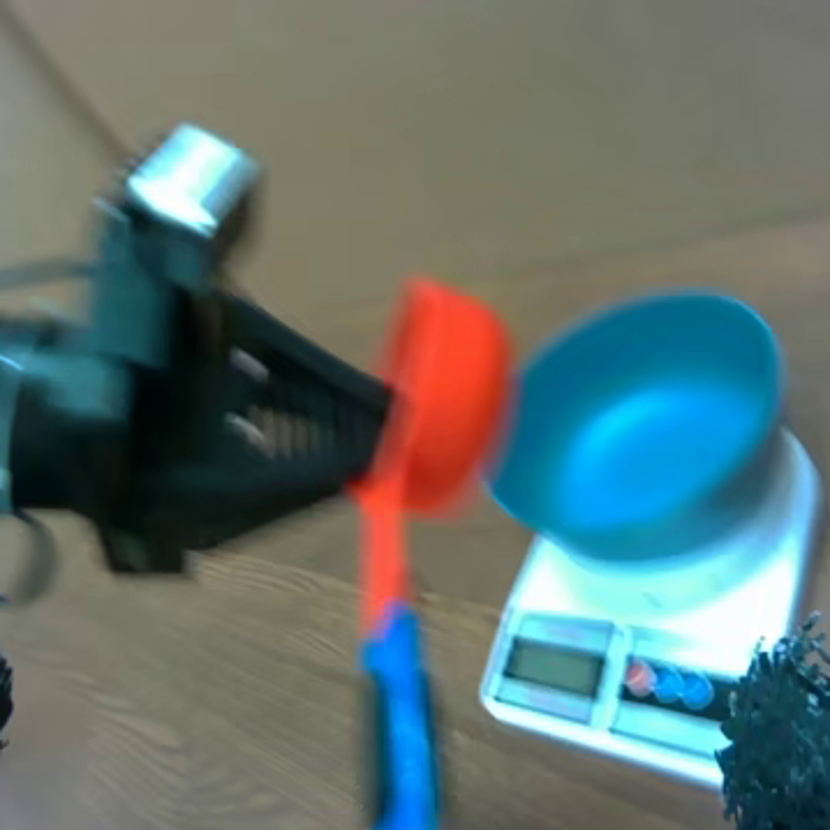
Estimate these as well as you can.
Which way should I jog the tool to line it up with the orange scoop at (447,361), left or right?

right

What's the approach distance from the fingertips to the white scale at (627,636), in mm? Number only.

240

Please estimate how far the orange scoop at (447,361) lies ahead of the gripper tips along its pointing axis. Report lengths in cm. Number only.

9.6

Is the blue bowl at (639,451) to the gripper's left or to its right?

right

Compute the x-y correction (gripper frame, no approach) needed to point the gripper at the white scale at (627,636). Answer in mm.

130 right, then 200 down

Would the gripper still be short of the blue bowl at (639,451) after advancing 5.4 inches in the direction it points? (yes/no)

yes

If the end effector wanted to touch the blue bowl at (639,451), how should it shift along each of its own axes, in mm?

157 right, then 139 down, then 334 forward

